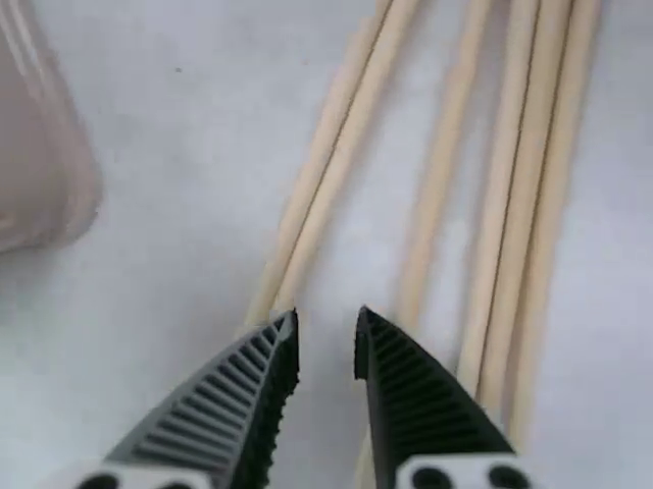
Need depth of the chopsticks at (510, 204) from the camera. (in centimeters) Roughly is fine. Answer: 11 centimeters
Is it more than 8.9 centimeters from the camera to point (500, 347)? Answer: yes
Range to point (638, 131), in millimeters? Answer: 101 millimeters
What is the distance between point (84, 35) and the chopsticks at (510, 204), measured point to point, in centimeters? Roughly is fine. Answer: 11 centimeters
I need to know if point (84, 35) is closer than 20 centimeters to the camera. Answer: yes
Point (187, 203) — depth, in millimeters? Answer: 123 millimeters
